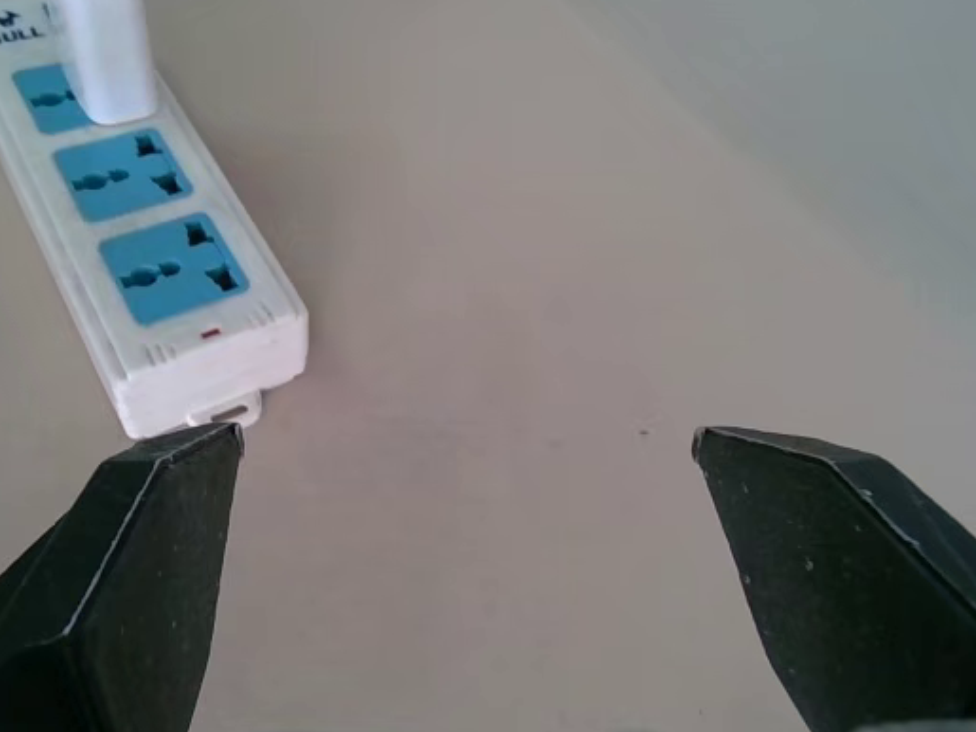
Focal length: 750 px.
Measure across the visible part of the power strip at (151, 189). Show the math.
Real size ≈ 5.9 cm
Edges: (38, 243), (213, 161)
Size in the image = √((213 − 38)² + (243 − 161)²) = 193 px
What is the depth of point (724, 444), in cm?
9.7
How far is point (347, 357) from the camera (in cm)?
25.3
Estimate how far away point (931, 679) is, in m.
0.063
